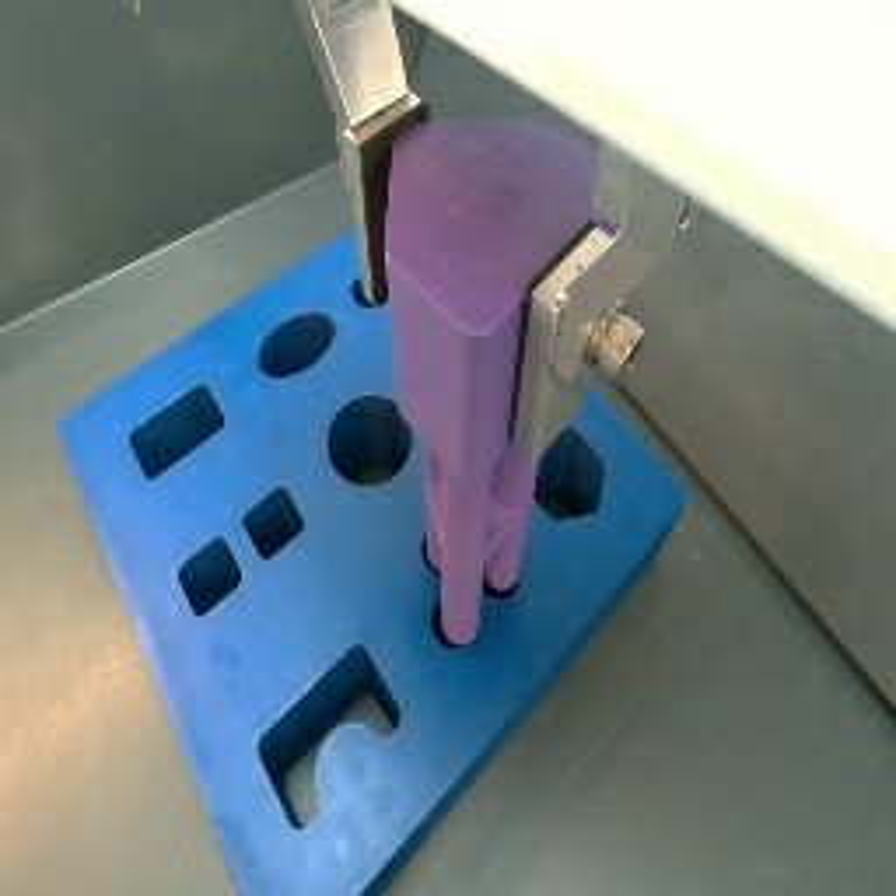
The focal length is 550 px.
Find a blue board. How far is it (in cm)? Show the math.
Location: (215, 509)
Opposite edges: (108, 386), (512, 722)
Span in the image = √((512 − 108)² + (722 − 386)²) = 525 px
Actual span ≈ 24.1 cm
Distance = focal length × actual span ÷ span in the image = 550 × 24.1 ÷ 525 = 25.2 cm
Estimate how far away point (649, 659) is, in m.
0.279
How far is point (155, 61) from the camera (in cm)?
36.3
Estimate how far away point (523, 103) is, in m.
0.395
